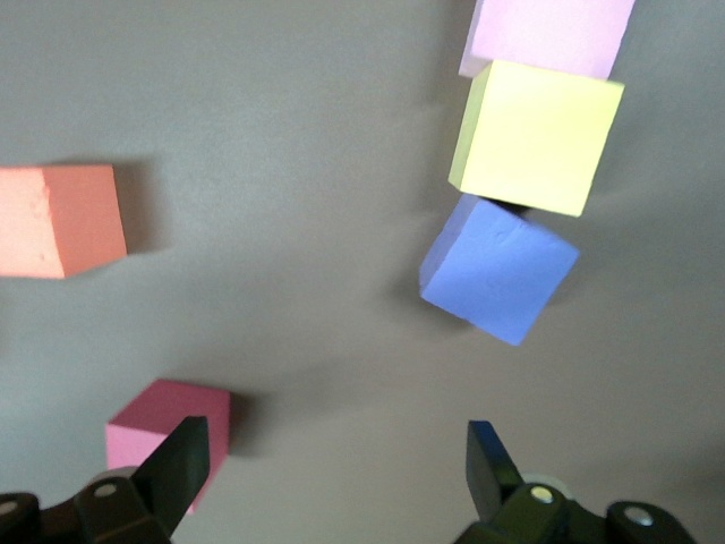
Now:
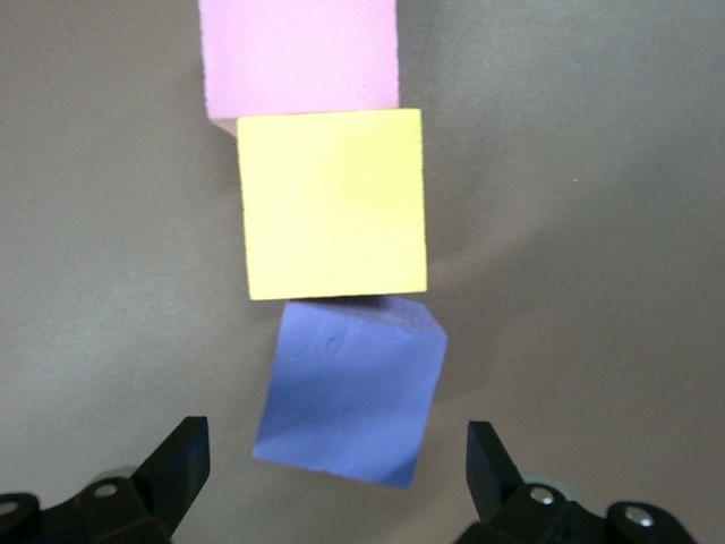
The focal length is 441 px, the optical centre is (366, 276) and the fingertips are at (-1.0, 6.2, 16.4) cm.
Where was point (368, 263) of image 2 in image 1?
[547, 186]
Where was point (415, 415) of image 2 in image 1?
[538, 300]
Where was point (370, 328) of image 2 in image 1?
[530, 231]
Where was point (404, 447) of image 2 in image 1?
[523, 319]
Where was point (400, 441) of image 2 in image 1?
[522, 314]
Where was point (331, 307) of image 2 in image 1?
[507, 211]
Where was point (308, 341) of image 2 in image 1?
[485, 229]
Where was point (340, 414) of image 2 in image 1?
[489, 284]
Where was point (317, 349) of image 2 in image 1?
[489, 237]
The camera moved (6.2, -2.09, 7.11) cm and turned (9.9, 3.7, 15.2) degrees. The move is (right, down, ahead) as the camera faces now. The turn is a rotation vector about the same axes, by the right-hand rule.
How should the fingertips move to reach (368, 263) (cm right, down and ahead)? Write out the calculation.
In image 1: (547, 186)
Lens distortion: small
Corrected for the turn = (547, 186) rotated by (-9.9, -3.7, -15.2) degrees = (492, 226)
Disparity in x = 492 - 368 = 124 px
Pixels from centre = 492 - 366 = 126 px
Depth = (focal length * move right - pixels from centre * move ahead) / disparity = (441 * 6.2 - 126 * 7.11) / 124 = (2734.2 - 895.86) / 124 = 1838.34 / 124 = 14.8 cm
Right of the camera = (x - centre x) * depth / focal length = (368 - 366) * 14.8 / 441 = 0.1 cm
Down from the camera = (y - centre y) * depth / focal length = (263 - 276) * 14.8 / 441 = -0.4 cm
From the fingertips = (right, down, depth) - fingertips = (0.1, -0.4, 14.8) - (-1.0, 6.2, 16.4) = (1.1, -6.6, -1.6) cm
Would closing now pinch that exact spot? no
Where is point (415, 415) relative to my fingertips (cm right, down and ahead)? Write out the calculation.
In image 1: (538, 300)
Lens distortion: small
Corrected for the turn = (538, 300) rotated by (-9.9, -3.7, -15.2) degrees = (519, 333)
Disparity in x = 519 - 415 = 104 px
Pixels from centre = 519 - 366 = 153 px
Depth = (focal length * move right - pixels from centre * move ahead) / disparity = (441 * 6.2 - 153 * 7.11) / 104 = (2734.2 - 1087.83) / 104 = 1646.37 / 104 = 15.8 cm
Right of the camera = (x - centre x) * depth / focal length = (415 - 366) * 15.8 / 441 = 1.8 cm
Down from the camera = (y - centre y) * depth / focal length = (415 - 276) * 15.8 / 441 = 5.0 cm
From the fingertips = (right, down, depth) - fingertips = (1.8, 5.0, 15.8) - (-1.0, 6.2, 16.4) = (2.8, -1.2, -0.6) cm
Would closing now pinch that exact spot? maybe
